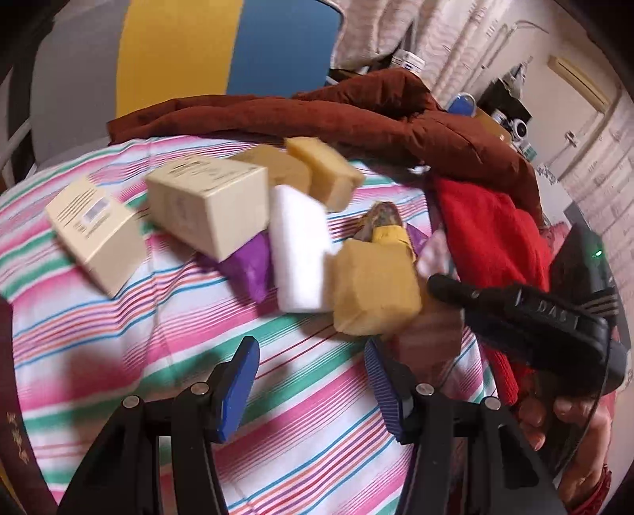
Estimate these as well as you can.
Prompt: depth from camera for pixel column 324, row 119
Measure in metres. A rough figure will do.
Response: 0.28 metres.

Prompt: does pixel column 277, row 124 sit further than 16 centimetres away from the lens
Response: Yes.

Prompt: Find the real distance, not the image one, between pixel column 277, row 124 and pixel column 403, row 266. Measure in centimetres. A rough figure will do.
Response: 24 centimetres.

